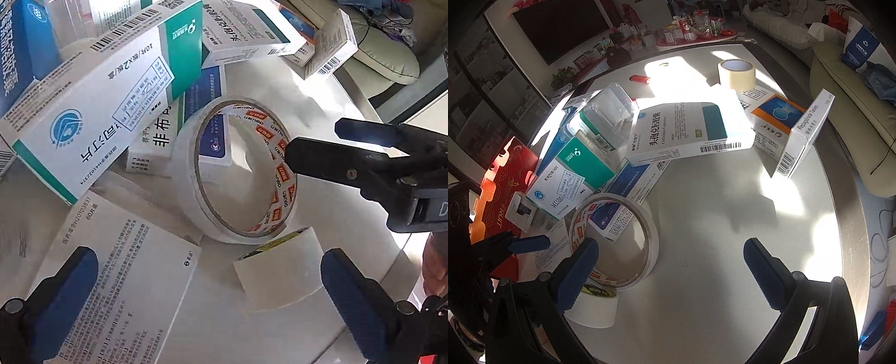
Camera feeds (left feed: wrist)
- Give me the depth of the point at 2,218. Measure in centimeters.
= 11.1
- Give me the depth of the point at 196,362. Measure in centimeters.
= 12.8
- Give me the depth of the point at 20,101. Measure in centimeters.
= 7.9
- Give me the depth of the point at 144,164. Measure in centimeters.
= 15.0
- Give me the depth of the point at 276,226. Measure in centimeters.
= 15.7
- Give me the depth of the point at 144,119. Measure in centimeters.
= 13.8
